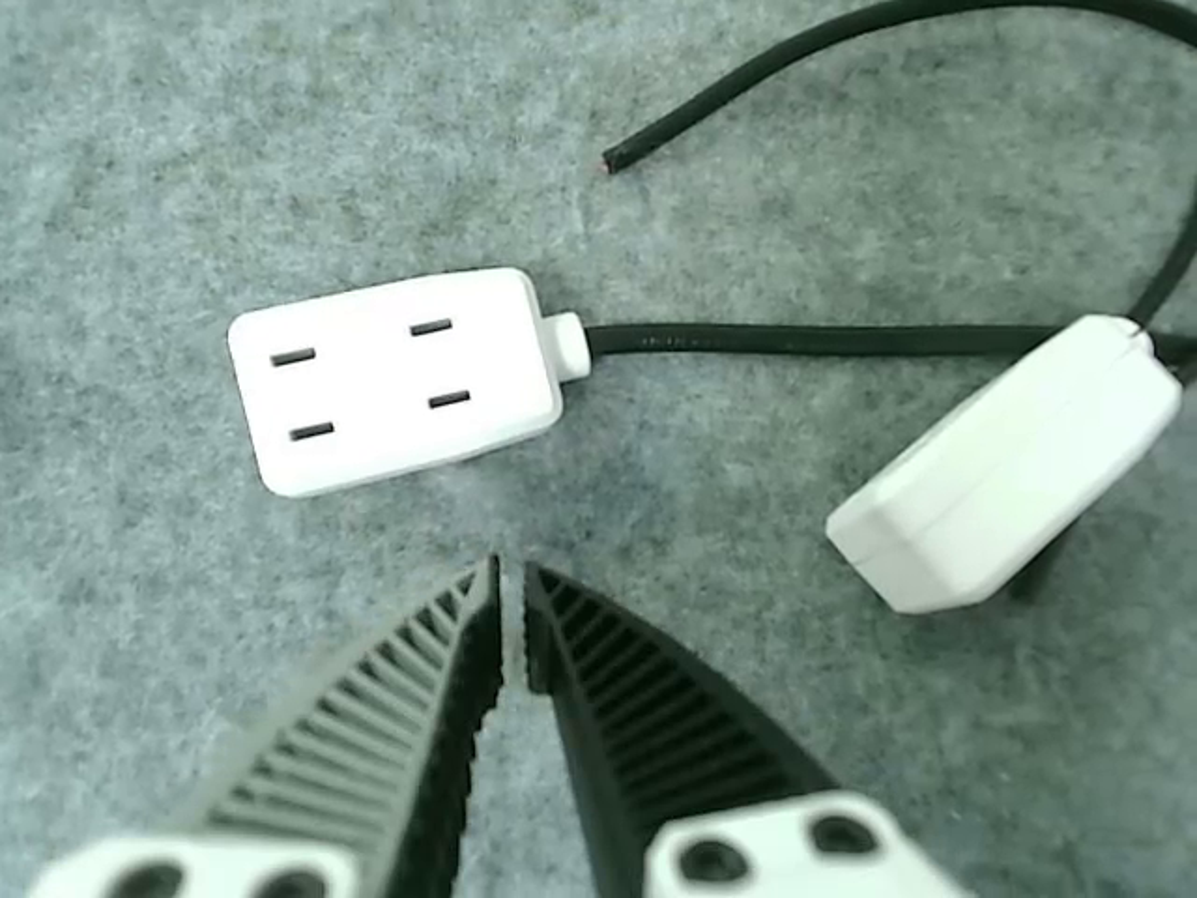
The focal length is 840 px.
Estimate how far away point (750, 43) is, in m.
0.159
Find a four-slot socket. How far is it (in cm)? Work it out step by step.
Pixel: (397, 380)
Endpoints: (245, 412), (584, 333)
Apparent span = √((584 - 245)² + (412 - 333)²) = 348 px
Real span ≈ 5.6 cm
Depth = focal length × real span / apparent span = 840 × 5.6 / 348 = 13.5 cm
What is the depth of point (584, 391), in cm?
15.5
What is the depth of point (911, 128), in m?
0.156
